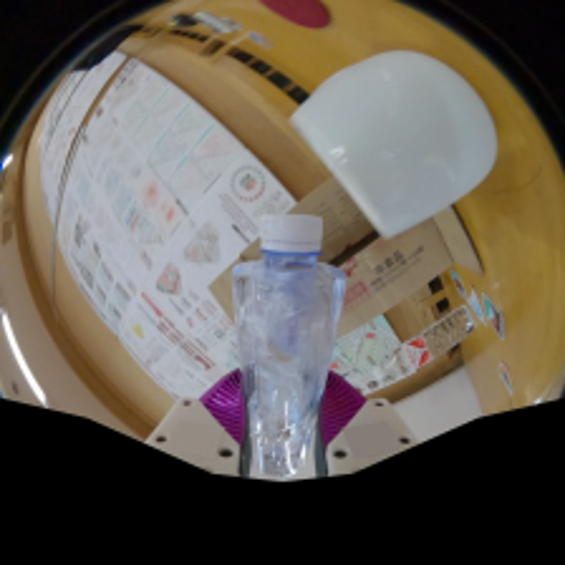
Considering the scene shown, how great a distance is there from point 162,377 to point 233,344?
0.605 metres

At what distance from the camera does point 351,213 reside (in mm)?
326

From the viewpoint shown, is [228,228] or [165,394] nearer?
[228,228]

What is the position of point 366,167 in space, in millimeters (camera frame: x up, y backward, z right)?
(42, -70, 31)

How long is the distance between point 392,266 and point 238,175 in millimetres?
390

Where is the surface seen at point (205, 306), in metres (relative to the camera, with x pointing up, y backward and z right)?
(-0.080, -0.677, -0.248)

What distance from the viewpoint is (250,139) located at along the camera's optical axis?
0.444 metres

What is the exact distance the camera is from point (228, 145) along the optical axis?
1.455ft

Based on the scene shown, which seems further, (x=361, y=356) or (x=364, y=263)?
(x=361, y=356)

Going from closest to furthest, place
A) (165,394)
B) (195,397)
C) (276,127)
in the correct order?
(276,127) < (195,397) < (165,394)

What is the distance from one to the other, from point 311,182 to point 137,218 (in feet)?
1.814

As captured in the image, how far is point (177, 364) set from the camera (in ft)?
2.882

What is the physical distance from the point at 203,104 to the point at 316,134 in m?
0.575

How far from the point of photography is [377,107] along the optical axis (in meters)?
0.060

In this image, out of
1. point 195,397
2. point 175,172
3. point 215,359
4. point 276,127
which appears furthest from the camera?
point 195,397

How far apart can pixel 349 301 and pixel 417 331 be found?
42.9 cm

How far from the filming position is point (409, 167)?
6.6cm

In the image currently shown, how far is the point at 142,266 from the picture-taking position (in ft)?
2.185

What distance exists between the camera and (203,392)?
93.8 centimetres

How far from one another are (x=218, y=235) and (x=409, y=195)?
0.533 meters

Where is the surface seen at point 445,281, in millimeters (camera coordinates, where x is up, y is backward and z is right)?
(1, -395, 363)

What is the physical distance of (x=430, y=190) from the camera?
0.073 m

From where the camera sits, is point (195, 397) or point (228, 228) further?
point (195, 397)
